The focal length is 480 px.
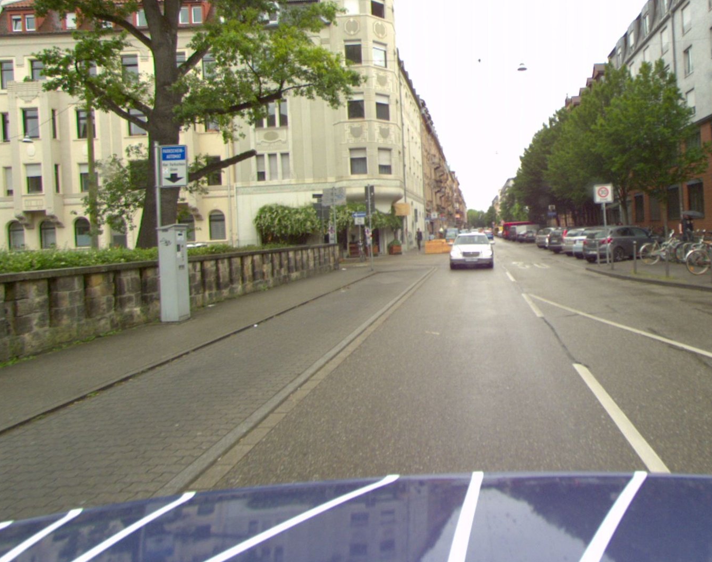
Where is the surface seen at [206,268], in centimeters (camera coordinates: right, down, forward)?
(-307, -32, 1170)

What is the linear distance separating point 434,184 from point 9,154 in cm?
4221

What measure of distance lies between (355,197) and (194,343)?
24864 millimetres

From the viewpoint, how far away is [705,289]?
9.78 meters

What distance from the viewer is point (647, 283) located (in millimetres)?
11633

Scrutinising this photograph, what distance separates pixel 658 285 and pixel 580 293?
2062mm

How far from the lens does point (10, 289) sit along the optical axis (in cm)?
739

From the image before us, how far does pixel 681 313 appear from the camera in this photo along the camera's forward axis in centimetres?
793

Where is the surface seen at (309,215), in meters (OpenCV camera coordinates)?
(-2.65, -4.24, 32.61)

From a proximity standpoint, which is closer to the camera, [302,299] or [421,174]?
[302,299]

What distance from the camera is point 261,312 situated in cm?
1110

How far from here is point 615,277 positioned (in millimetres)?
13411

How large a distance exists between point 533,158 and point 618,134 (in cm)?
2576

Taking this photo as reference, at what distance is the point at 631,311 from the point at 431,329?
4.02m

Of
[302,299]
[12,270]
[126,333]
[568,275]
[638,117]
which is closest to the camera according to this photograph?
[12,270]

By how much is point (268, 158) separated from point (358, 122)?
21.8 feet

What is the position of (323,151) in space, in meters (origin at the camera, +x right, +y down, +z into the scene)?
(-1.89, -8.65, 33.17)

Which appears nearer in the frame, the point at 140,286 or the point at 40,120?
the point at 140,286

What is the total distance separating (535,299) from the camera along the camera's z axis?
10943mm

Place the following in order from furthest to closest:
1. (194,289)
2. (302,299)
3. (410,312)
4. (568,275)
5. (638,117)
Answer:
(638,117) > (568,275) > (302,299) > (194,289) > (410,312)

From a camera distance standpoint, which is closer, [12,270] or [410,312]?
[12,270]

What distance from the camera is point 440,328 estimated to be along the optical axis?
818 centimetres

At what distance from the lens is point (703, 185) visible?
25.0 m
